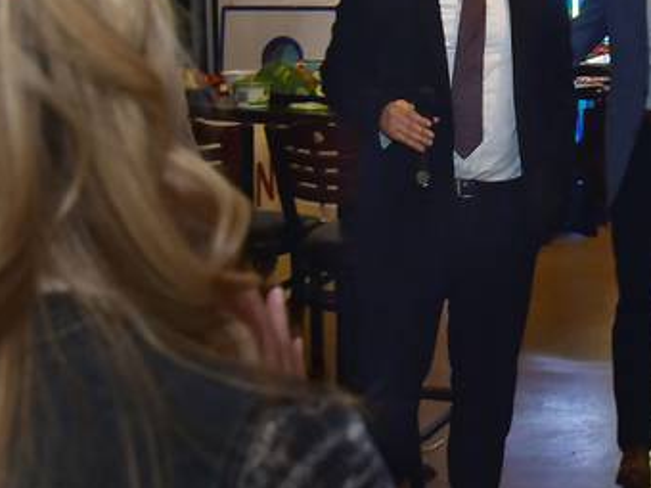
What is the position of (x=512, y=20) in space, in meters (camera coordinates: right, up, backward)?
(0.43, 0.52, -3.73)

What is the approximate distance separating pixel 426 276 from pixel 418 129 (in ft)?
1.28

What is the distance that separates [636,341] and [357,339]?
2.60 feet

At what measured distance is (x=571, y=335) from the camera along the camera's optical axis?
6.46 meters

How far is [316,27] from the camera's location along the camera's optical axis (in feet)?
24.5

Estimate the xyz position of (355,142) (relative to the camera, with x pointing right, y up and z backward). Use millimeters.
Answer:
(89, 306, -4820)

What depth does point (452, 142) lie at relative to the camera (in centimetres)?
372

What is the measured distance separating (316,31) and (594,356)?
2211mm

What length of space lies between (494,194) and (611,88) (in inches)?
38.6

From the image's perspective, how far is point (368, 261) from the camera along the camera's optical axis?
389 cm

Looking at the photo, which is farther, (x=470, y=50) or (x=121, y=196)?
(x=470, y=50)

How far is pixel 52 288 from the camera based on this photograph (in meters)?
0.87

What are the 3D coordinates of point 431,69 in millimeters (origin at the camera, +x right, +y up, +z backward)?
(247, 405, -3727)

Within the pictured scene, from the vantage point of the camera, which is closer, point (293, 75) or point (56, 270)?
point (56, 270)

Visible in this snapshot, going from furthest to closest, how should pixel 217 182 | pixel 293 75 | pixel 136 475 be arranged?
pixel 293 75 → pixel 217 182 → pixel 136 475

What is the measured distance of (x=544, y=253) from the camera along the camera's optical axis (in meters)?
8.21

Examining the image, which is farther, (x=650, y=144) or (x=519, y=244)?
(x=650, y=144)

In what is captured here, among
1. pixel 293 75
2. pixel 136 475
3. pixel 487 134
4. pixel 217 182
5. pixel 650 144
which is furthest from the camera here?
pixel 293 75

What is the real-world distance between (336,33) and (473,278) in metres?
0.71

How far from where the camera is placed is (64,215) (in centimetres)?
87

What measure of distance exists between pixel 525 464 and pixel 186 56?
399cm

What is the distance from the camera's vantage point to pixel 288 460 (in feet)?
2.71

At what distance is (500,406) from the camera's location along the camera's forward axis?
3854 mm
